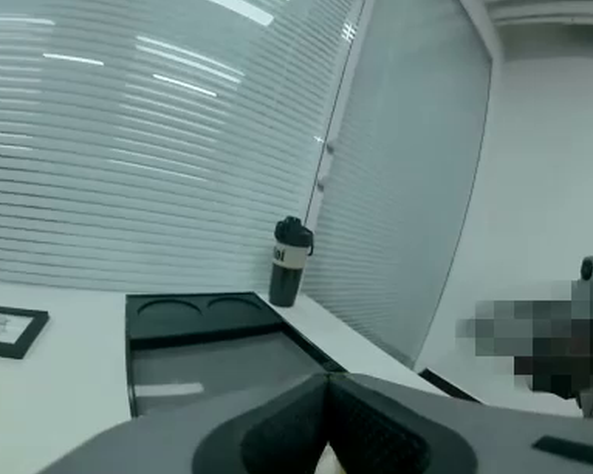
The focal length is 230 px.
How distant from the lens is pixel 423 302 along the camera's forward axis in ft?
3.648

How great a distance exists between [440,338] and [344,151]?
1.257 m

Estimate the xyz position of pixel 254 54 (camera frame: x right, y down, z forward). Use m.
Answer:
(-0.104, -0.418, 0.473)

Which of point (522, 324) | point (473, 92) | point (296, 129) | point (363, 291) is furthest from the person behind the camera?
point (473, 92)

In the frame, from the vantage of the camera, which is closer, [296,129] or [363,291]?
[296,129]

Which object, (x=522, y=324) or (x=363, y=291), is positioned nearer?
(x=522, y=324)

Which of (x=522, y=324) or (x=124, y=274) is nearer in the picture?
(x=522, y=324)

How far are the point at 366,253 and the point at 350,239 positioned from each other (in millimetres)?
98

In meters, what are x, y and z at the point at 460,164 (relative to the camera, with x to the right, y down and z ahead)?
(0.838, -0.395, 1.025)

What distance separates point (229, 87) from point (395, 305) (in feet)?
3.296

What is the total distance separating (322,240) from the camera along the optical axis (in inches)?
26.93

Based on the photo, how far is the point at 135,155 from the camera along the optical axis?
0.408m

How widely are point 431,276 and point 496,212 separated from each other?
559mm

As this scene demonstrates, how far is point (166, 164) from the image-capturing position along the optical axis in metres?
0.442

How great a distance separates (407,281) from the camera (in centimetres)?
97.4

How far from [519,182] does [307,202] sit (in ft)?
4.240

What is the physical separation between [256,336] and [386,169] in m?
0.693

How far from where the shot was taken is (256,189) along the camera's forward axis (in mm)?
551

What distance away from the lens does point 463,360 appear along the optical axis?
104.5 cm

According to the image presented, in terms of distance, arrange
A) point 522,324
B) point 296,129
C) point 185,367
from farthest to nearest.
1. point 296,129
2. point 185,367
3. point 522,324

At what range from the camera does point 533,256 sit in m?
0.873

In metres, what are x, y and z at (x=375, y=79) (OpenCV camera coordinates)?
(0.238, -0.509, 0.653)

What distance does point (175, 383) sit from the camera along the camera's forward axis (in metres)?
0.178
